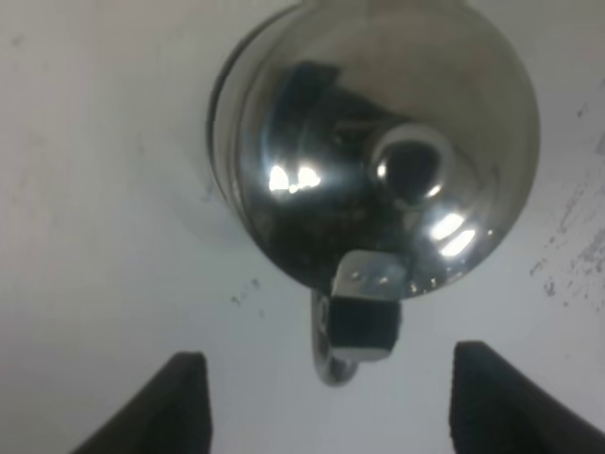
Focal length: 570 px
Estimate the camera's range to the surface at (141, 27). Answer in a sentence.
The z-distance from the camera to the surface at (141, 27) is 20 centimetres.
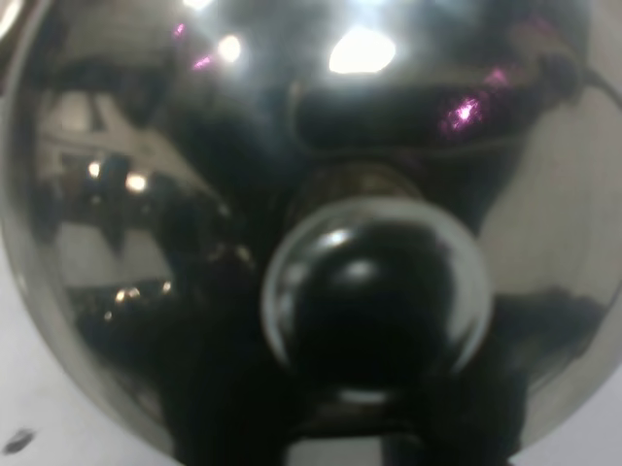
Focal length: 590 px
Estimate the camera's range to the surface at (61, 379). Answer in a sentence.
The z-distance from the camera to the surface at (61, 379) is 25 centimetres.
